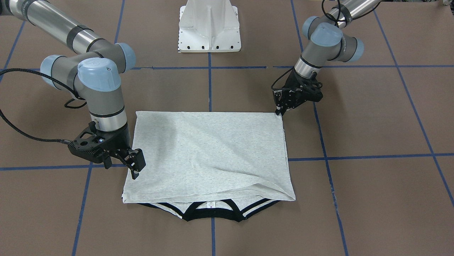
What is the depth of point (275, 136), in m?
0.860
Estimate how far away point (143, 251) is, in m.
0.716
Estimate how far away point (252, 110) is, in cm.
92.3
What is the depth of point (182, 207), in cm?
76.1
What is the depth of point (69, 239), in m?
0.720
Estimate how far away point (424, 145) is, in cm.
89.1
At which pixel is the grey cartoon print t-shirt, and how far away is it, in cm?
(199, 165), 80.9 cm
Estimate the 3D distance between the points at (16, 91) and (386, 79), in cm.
145.5
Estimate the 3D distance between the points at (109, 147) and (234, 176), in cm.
38.1
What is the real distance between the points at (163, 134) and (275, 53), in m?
0.580
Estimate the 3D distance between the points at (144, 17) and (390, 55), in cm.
109.7
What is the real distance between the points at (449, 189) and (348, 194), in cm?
35.0
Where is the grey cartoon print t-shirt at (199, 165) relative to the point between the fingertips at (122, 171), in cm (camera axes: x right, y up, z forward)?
20.8, 0.1, 10.9
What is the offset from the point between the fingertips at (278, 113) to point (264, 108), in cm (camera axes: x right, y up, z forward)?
-4.8, 2.0, 2.3
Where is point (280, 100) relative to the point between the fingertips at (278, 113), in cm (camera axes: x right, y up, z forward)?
-0.5, 4.2, -5.6
